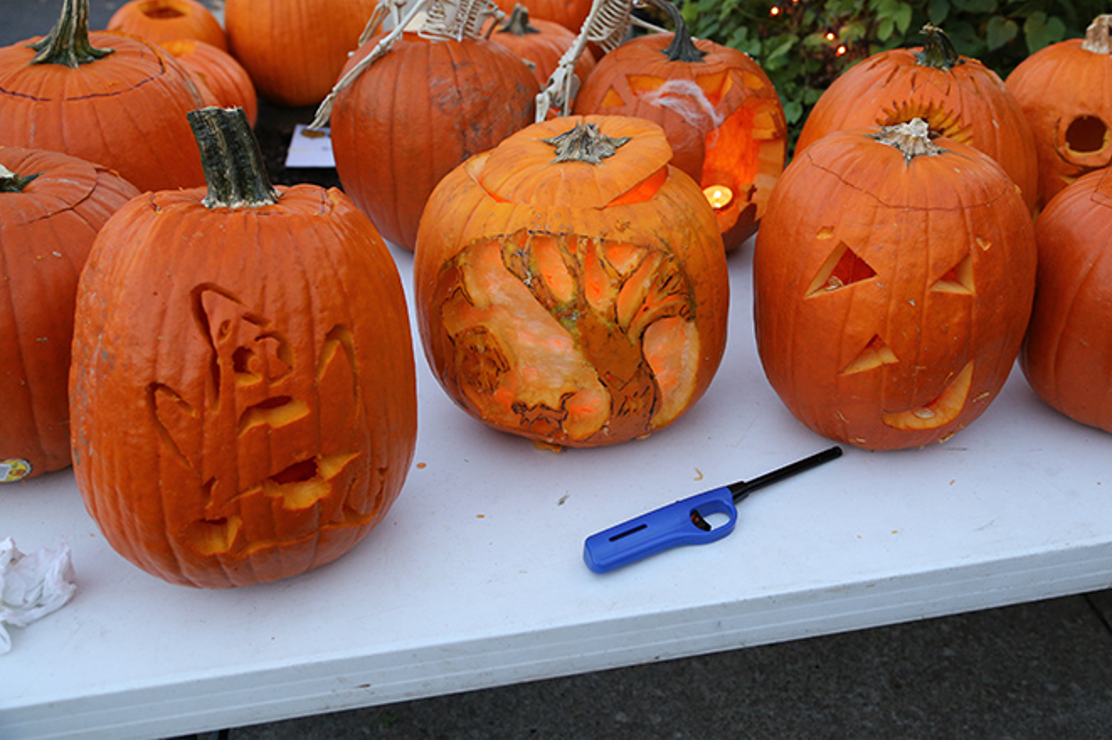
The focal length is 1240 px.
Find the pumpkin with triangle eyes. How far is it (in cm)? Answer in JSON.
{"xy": [890, 286], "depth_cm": 107.3}
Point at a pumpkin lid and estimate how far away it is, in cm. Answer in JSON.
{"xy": [576, 162], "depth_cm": 110.1}
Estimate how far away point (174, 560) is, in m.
0.95
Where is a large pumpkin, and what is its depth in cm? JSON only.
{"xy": [239, 374], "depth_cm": 92.9}
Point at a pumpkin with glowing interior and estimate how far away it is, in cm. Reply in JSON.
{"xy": [572, 285], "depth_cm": 107.3}
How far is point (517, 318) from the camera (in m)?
1.10
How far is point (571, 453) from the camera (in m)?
1.18
